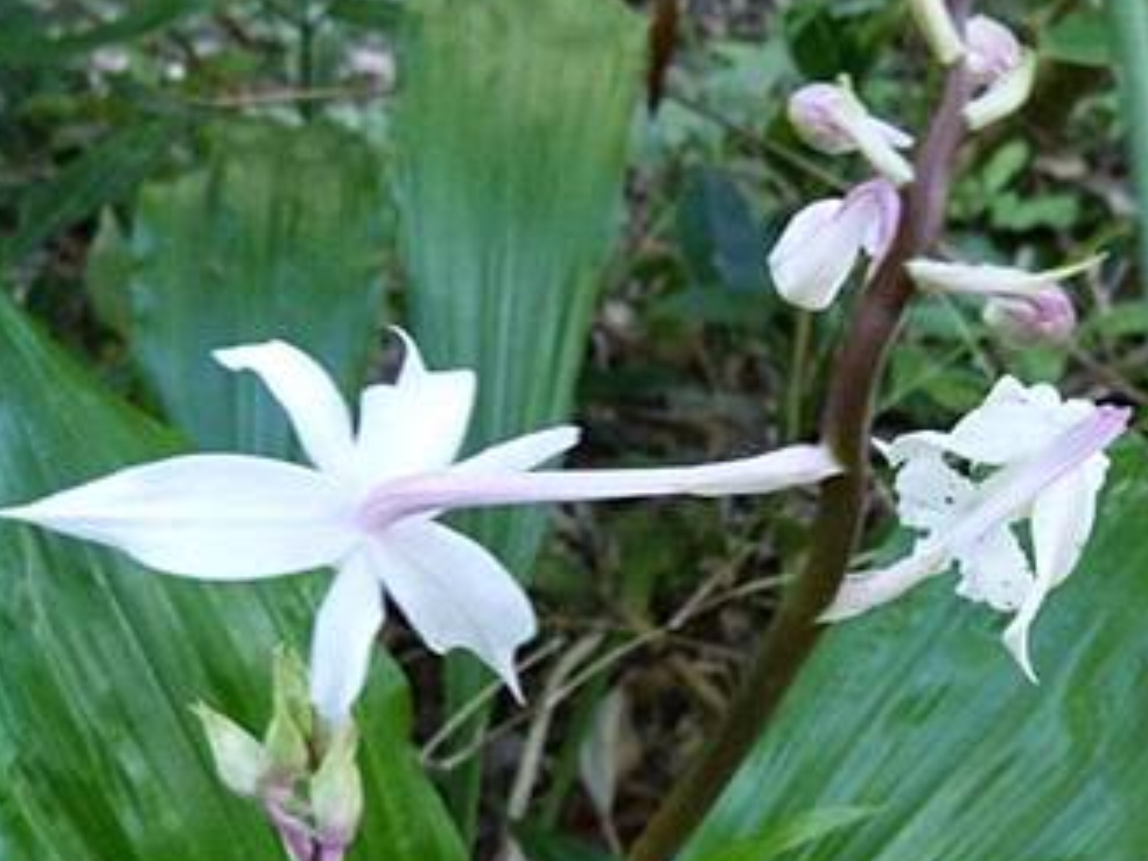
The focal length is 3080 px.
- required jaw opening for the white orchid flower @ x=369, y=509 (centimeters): 5.4
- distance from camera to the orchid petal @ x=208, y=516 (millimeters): 423
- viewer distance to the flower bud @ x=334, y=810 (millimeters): 472
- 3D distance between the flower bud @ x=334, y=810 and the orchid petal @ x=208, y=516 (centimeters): 6.7
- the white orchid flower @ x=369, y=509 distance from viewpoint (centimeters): 43.0
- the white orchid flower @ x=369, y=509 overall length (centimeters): 11.7
